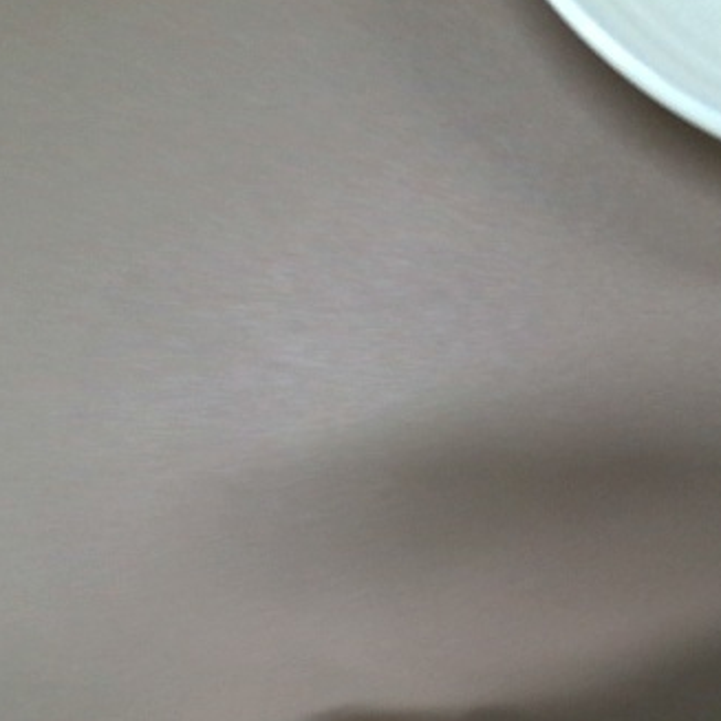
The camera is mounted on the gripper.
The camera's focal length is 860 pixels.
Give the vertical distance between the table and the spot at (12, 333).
The spot at (12, 333) is 0.0 cm above the table.
